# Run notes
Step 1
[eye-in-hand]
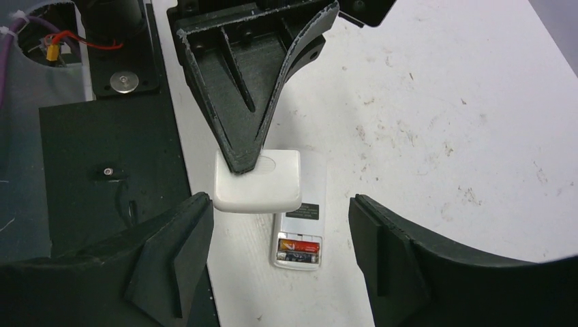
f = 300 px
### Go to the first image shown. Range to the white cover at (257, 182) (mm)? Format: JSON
{"result_mm": 164}

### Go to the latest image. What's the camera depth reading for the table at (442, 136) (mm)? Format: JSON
{"result_mm": 424}

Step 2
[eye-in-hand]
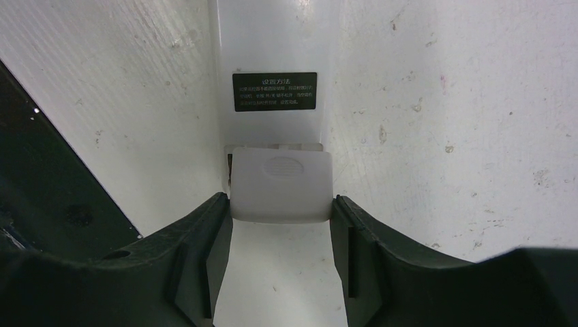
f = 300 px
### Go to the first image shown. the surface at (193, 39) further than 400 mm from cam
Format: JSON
{"result": false}

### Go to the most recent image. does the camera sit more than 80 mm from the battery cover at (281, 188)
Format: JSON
{"result": true}

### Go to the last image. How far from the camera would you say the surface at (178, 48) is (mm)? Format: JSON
{"result_mm": 136}

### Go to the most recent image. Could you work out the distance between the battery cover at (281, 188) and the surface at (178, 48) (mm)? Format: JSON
{"result_mm": 80}

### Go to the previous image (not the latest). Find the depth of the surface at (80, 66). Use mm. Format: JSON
{"result_mm": 342}

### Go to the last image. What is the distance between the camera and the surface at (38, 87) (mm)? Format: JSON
{"result_mm": 137}

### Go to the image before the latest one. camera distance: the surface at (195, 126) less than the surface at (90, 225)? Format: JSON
{"result": false}

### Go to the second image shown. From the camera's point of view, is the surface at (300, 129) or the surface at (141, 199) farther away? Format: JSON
{"result": "surface at (141, 199)"}

